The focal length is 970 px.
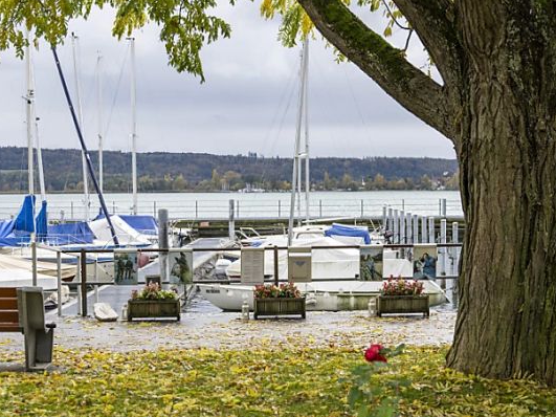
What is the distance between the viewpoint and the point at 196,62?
9.69m

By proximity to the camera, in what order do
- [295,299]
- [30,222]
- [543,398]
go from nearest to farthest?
[543,398]
[295,299]
[30,222]

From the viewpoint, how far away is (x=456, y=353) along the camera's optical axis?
773 centimetres

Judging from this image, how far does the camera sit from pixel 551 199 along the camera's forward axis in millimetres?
7057

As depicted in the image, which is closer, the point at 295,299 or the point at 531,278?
the point at 531,278

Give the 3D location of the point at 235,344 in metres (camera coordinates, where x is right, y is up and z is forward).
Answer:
(-0.49, -1.53, 10.93)

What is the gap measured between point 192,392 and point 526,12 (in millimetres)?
3661

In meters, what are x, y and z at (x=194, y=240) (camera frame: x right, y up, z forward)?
(-4.77, -1.82, 54.93)

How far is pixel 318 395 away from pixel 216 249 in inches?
326

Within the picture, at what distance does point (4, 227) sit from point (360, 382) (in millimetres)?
31472

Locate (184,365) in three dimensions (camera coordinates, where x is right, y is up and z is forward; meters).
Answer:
(-0.85, -1.42, 8.76)

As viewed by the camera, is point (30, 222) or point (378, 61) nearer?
point (378, 61)

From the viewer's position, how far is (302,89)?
118 feet

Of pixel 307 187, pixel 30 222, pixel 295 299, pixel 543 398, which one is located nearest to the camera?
pixel 543 398

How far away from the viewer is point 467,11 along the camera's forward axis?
6.93m

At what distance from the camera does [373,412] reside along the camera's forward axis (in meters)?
4.45

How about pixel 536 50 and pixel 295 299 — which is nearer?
pixel 536 50

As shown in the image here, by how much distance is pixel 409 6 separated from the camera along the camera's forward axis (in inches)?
291

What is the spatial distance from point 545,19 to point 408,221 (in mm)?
41724

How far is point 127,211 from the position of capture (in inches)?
3072

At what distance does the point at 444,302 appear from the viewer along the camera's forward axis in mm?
23272

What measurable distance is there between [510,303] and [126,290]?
26872 mm

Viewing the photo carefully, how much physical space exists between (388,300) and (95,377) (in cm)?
621
